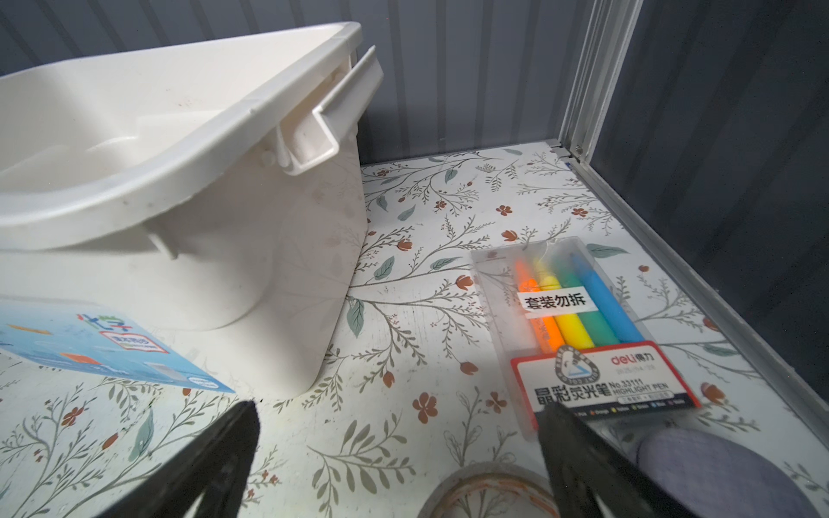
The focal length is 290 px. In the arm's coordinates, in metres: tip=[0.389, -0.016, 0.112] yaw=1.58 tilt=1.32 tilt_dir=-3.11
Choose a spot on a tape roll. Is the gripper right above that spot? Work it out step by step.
Tape roll: pixel (514, 479)
Spot straight below the gripper: (413, 494)
Gap right in the image ≈ 0.051 m
Gap up in the image ≈ 0.000 m
Image right, in the arm's axes = (cos(yaw), sin(yaw)) = (cos(1.58), sin(1.58)) = (-0.009, 1.000)
Image up, in the arm's axes = (-sin(yaw), cos(yaw)) = (-1.000, -0.009)
Move = gap right × image right + gap up × image up = 0.051 × (-0.009, 1.000) + 0.000 × (-1.000, -0.009) = (0.000, 0.051) m
Target = tip + move = (0.389, -0.016) + (0.000, 0.051) = (0.389, 0.035) m
Distance to move = √(0.000² + 0.051²) = 0.051 m
Lined up (within 0.02 m)? 0.051 ≥ 0.02, so no
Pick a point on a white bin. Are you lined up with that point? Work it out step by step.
White bin: pixel (174, 119)
Spot straight below the gripper: (413, 494)
Gap right in the image ≈ -0.222 m
Gap up in the image ≈ 0.268 m
Image right, in the arm's axes = (cos(yaw), sin(yaw)) = (cos(1.58), sin(1.58)) = (-0.009, 1.000)
Image up, in the arm's axes = (-sin(yaw), cos(yaw)) = (-1.000, -0.009)
Move = gap right × image right + gap up × image up = -0.222 × (-0.009, 1.000) + 0.268 × (-1.000, -0.009) = (-0.266, -0.224) m
Target = tip + move = (0.389, -0.016) + (-0.266, -0.224) = (0.123, -0.240) m
Distance to move = √((-0.266)² + (-0.224)²) = 0.348 m
Lined up (within 0.02 m)? 0.348 ≥ 0.02, so no
